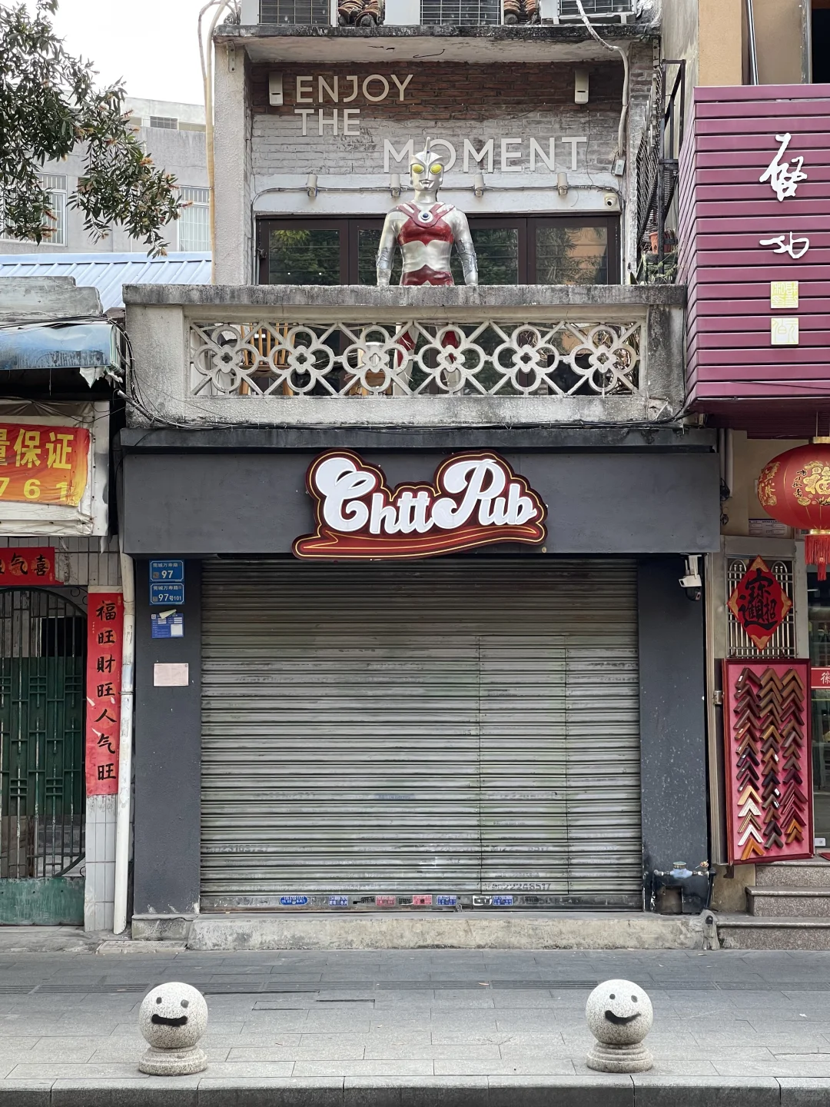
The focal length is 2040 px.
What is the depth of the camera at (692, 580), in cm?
1230.0
